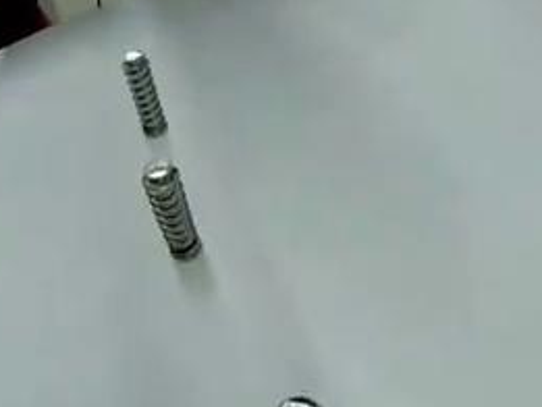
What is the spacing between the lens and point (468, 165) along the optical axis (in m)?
0.246

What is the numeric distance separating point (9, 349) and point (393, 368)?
0.185m

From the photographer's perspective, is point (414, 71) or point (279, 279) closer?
point (279, 279)

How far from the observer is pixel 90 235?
0.227 metres

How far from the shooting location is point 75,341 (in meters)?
0.186

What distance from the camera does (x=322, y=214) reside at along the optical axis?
225 mm

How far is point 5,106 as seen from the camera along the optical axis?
1.083 ft

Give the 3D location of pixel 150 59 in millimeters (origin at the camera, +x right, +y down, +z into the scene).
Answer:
(-100, -123, 345)

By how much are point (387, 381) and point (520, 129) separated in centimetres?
20.5

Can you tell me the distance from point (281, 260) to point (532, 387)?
13.3 cm

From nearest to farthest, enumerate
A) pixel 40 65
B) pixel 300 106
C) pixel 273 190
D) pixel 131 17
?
1. pixel 273 190
2. pixel 300 106
3. pixel 40 65
4. pixel 131 17

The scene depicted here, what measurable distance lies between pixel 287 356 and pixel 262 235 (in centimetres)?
6.5

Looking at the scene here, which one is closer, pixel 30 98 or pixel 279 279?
pixel 279 279

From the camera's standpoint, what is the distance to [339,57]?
1.074ft

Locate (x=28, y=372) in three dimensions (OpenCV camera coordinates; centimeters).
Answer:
(-11.8, 7.6, 17.6)

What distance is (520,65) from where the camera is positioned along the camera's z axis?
32.7cm

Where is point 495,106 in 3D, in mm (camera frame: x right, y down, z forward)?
(160, -75, 284)

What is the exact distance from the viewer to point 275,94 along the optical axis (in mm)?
296

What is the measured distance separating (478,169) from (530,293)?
8.5 cm

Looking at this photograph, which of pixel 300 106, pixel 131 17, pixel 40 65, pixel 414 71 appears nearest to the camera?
pixel 300 106

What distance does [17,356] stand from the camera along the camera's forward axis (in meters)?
0.181

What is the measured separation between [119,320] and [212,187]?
8.9cm

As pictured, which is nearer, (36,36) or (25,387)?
(25,387)
